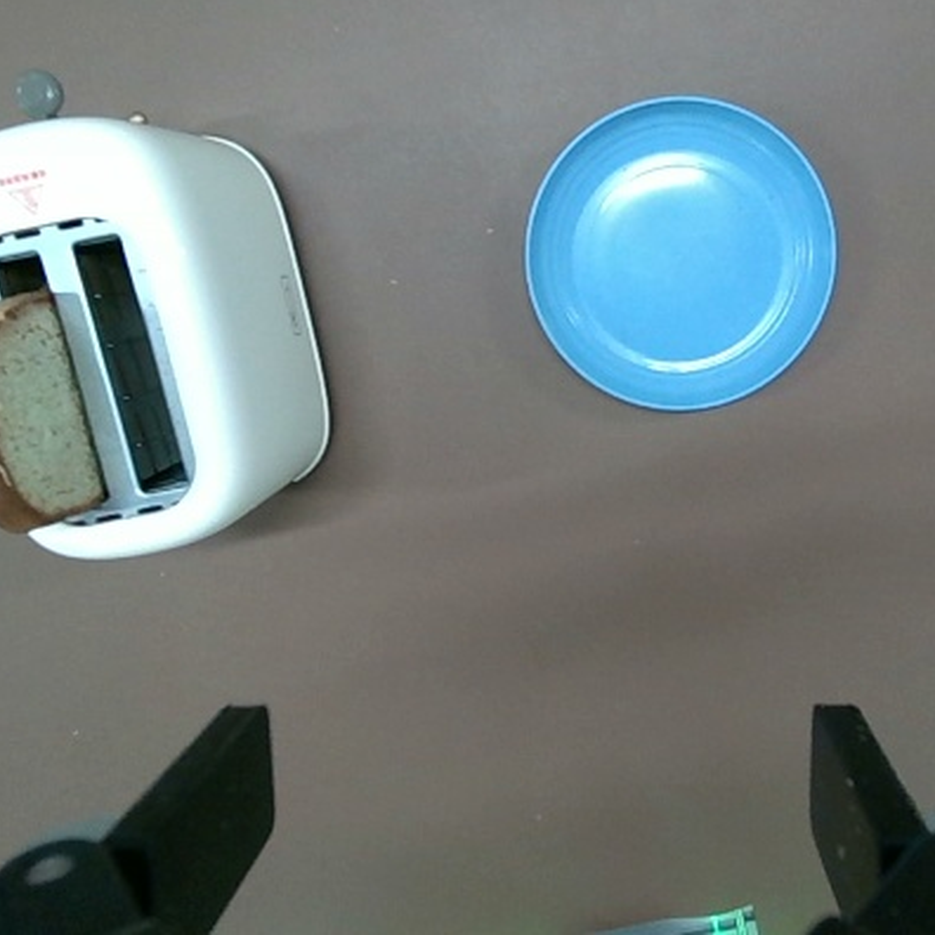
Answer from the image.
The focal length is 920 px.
If you stuck a marker halfway between the toaster at (152, 227) and the slice at (10, 409), which side of the marker would the toaster at (152, 227) be on, left or right?

right

If the frame were rotated by one half-turn, where would the slice at (10, 409) sit relative to the toaster at (152, 227), left or right?

right

